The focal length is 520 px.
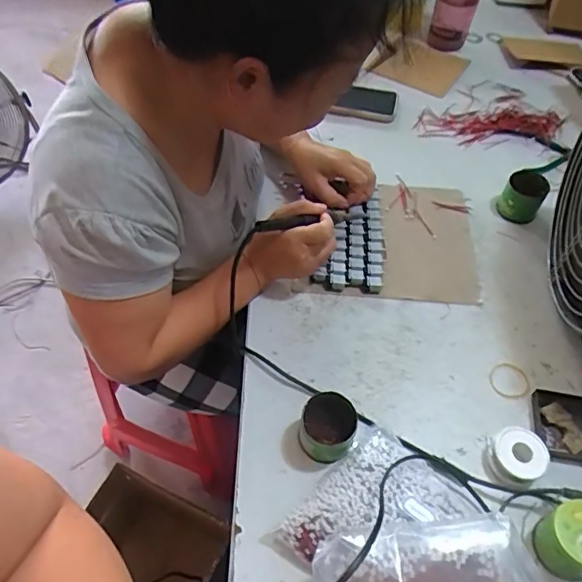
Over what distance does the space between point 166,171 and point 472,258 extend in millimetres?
420

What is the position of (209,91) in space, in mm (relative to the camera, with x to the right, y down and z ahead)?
(-83, -202, 523)

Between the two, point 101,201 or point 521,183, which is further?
point 521,183

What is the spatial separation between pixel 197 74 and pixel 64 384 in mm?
1161

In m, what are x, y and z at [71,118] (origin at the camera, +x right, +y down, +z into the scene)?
(-0.208, -0.164, 0.487)

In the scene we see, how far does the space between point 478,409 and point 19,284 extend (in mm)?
1444

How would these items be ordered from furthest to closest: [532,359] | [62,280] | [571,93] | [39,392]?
[39,392]
[571,93]
[532,359]
[62,280]

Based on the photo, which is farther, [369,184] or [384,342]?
[369,184]

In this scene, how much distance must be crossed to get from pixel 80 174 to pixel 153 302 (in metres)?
0.153

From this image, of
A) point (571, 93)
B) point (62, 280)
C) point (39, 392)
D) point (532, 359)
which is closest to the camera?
point (62, 280)

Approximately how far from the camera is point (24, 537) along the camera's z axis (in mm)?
301

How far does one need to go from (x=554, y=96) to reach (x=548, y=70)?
0.322ft

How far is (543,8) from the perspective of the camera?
113.5 cm

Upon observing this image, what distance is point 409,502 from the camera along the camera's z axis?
462 millimetres

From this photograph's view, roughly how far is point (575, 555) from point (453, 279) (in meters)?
0.337

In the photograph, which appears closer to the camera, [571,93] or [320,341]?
[320,341]

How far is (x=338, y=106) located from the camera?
33.04 inches

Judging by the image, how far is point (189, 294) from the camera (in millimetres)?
613

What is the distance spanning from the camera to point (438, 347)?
24.47 inches

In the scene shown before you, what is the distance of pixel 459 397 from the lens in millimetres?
580

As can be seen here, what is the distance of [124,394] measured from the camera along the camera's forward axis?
4.299 ft

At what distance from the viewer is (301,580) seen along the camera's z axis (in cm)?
46.8

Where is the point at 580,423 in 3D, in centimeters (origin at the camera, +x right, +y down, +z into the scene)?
(32.5, 14.9, 57.7)
